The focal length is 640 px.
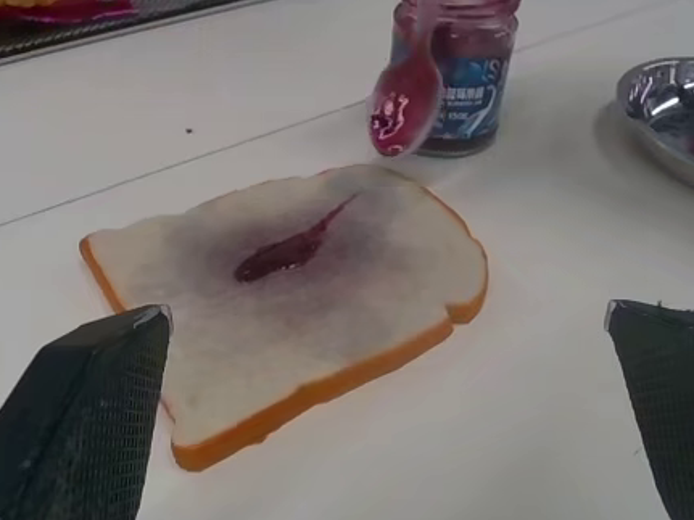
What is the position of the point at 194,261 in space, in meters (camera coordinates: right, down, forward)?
(-0.055, 0.001, 0.227)

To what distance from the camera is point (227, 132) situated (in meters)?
0.323

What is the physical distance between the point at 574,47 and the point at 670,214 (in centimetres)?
18.4

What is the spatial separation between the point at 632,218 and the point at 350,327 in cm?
15.2

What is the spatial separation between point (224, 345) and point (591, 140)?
0.232 m

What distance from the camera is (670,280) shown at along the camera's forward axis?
25.3cm

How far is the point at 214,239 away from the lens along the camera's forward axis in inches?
9.32

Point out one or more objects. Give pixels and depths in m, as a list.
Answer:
- spoon [408, 103]: 0.245 m
- bread slice [290, 298]: 0.217 m
- open jam jar [456, 53]: 0.285 m

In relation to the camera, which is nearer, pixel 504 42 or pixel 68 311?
pixel 68 311

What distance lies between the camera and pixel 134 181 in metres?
0.287

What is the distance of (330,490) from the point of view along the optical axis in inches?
6.98

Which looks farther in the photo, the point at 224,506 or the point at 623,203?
the point at 623,203

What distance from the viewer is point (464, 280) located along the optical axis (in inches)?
9.13

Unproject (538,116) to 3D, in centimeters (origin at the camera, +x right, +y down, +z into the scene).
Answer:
(10.5, -7.9, 35.3)

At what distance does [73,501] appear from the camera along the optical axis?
0.065 m

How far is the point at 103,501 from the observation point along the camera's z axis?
0.240 ft

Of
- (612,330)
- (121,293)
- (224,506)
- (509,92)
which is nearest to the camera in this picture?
(612,330)

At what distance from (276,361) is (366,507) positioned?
0.170 feet
